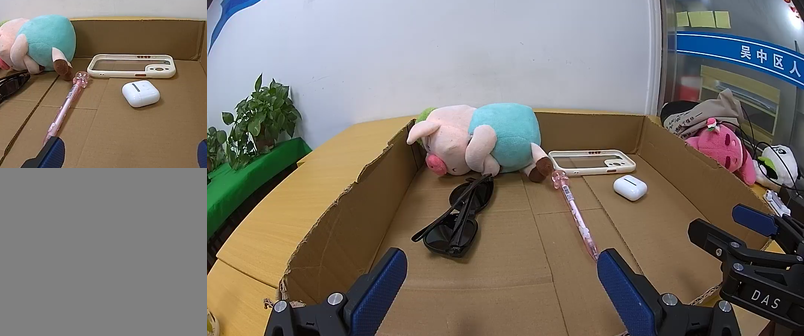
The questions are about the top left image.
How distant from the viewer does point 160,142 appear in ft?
0.658

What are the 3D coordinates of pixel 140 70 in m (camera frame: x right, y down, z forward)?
(0.063, -0.023, 0.339)

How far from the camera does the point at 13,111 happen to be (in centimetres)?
26.7

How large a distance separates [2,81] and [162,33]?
0.306 meters

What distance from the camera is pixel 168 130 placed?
8.45 inches

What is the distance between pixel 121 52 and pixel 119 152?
0.237 meters

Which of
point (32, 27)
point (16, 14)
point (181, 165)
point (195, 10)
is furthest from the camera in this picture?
point (16, 14)

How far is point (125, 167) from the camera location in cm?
17.7

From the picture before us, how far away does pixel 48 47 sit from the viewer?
303 mm

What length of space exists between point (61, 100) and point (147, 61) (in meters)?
0.178

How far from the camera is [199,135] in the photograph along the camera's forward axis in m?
0.201

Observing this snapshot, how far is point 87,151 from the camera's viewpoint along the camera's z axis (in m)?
0.199

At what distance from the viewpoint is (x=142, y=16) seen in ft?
2.629

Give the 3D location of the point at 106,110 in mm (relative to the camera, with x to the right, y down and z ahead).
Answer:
(4, 35, 255)

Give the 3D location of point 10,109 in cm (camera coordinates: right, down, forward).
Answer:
(-13.9, 3.7, 27.0)

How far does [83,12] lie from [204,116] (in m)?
0.767

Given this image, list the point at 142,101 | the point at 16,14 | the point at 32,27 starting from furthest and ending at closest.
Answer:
the point at 16,14 → the point at 32,27 → the point at 142,101

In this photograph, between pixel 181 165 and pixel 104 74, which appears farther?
pixel 104 74

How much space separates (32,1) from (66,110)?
0.811 meters

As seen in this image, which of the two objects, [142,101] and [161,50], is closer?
[142,101]

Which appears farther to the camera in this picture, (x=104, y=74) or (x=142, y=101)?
(x=104, y=74)

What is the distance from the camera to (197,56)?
36.0 centimetres

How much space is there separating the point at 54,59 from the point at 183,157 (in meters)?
0.225
